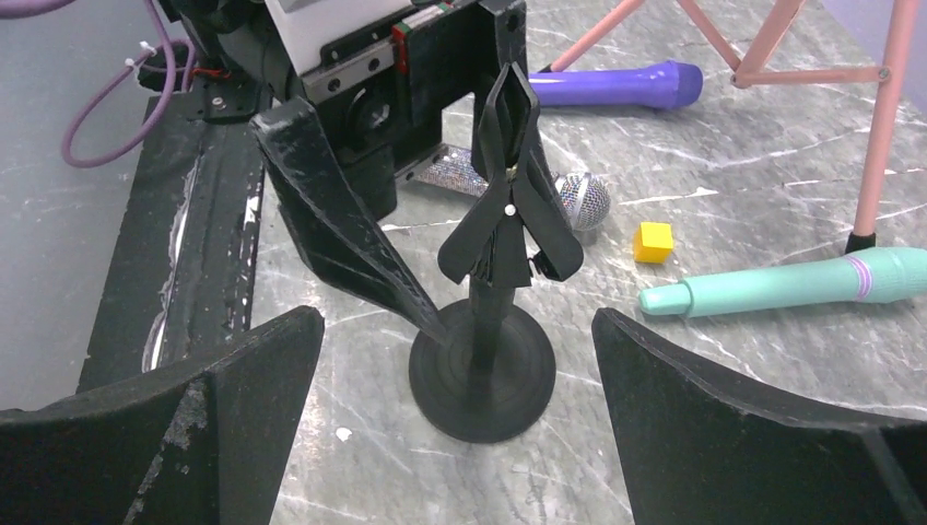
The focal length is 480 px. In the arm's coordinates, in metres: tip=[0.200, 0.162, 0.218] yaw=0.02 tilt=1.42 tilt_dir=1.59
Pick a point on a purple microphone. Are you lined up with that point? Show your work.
Purple microphone: at (661, 86)
Where the gripper would land if lowered vertically: (459, 448)
Offset right in the image ≈ 0.199 m
Offset up in the image ≈ 0.338 m
Image right, in the arm's axes = (cos(yaw), sin(yaw)) = (cos(0.02), sin(0.02)) = (1.000, 0.020)
Image up, in the arm's axes = (-sin(yaw), cos(yaw)) = (-0.020, 1.000)
Move = offset right * image right + offset up * image up = 0.199 * (1.000, 0.020) + 0.338 * (-0.020, 1.000) = (0.192, 0.342) m
Goal = tip + move = (0.200, 0.162) + (0.192, 0.342) = (0.392, 0.504) m
Distance to move = sqrt(0.192^2 + 0.342^2) = 0.392 m
Lined up (within 0.02 m)? 0.392 >= 0.02, so no
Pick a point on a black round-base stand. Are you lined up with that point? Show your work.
Black round-base stand: at (481, 380)
Where the gripper would land if lowered vertically: (459, 448)
Offset right in the image ≈ 0.015 m
Offset up in the image ≈ 0.045 m
Image right, in the arm's axes = (cos(yaw), sin(yaw)) = (cos(0.02), sin(0.02)) = (1.000, 0.020)
Image up, in the arm's axes = (-sin(yaw), cos(yaw)) = (-0.020, 1.000)
Move = offset right * image right + offset up * image up = 0.015 * (1.000, 0.020) + 0.045 * (-0.020, 1.000) = (0.014, 0.045) m
Goal = tip + move = (0.200, 0.162) + (0.014, 0.045) = (0.214, 0.207) m
Distance to move = sqrt(0.014^2 + 0.045^2) = 0.047 m
Lined up (within 0.02 m)? 0.047 >= 0.02, so no
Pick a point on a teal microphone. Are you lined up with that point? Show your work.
Teal microphone: at (880, 273)
Where the gripper would land if lowered vertically: (459, 448)
Offset right in the image ≈ 0.325 m
Offset up in the image ≈ 0.122 m
Image right, in the arm's axes = (cos(yaw), sin(yaw)) = (cos(0.02), sin(0.02)) = (1.000, 0.020)
Image up, in the arm's axes = (-sin(yaw), cos(yaw)) = (-0.020, 1.000)
Move = offset right * image right + offset up * image up = 0.325 * (1.000, 0.020) + 0.122 * (-0.020, 1.000) = (0.323, 0.129) m
Goal = tip + move = (0.200, 0.162) + (0.323, 0.129) = (0.523, 0.291) m
Distance to move = sqrt(0.323^2 + 0.129^2) = 0.348 m
Lined up (within 0.02 m)? 0.348 >= 0.02, so no
